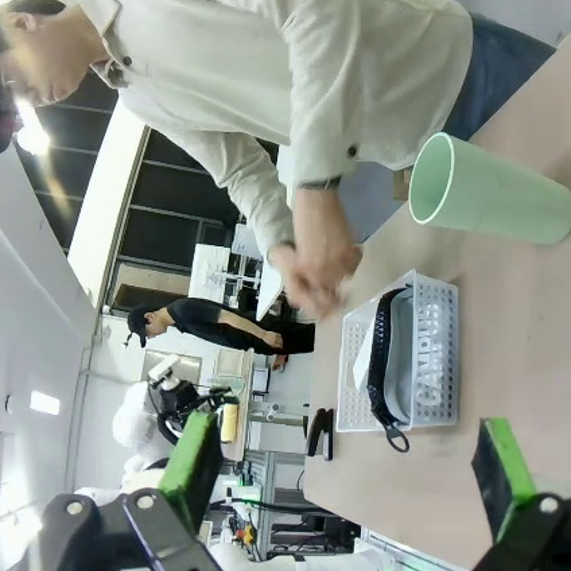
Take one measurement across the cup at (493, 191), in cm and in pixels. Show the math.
True span ≈ 7.2 cm
Endpoints: (486, 233), (499, 158)
Apparent span = √((499 - 486)² + (233 - 158)²) = 76 px
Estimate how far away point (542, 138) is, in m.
0.516
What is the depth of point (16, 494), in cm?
298.3
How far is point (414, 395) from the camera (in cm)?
58.9
